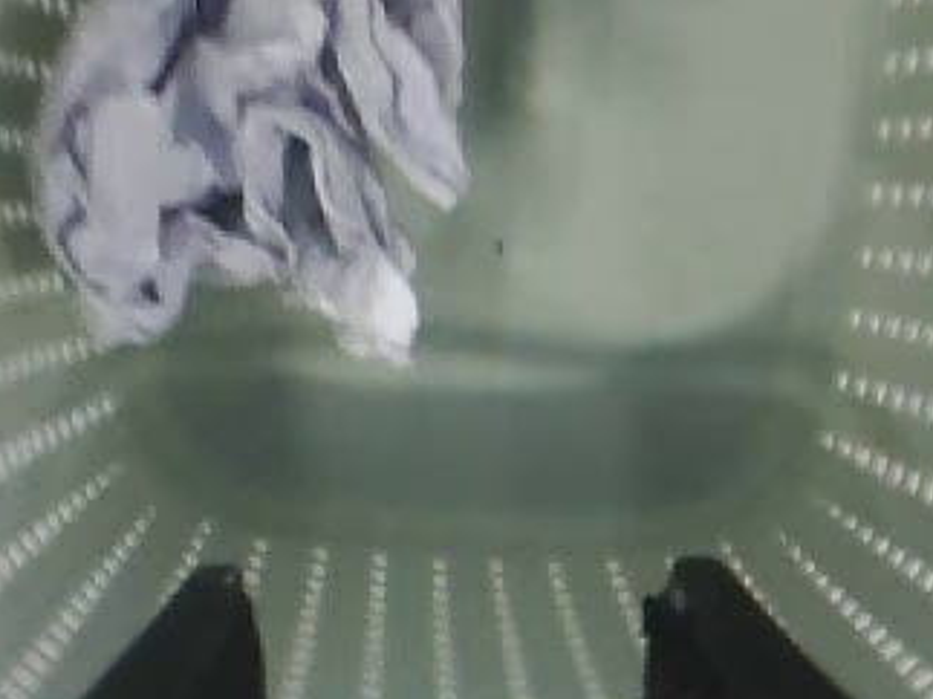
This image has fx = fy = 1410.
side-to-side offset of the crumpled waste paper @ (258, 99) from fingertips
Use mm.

27 millimetres to the left

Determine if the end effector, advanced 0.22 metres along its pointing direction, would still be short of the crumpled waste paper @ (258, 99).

nope

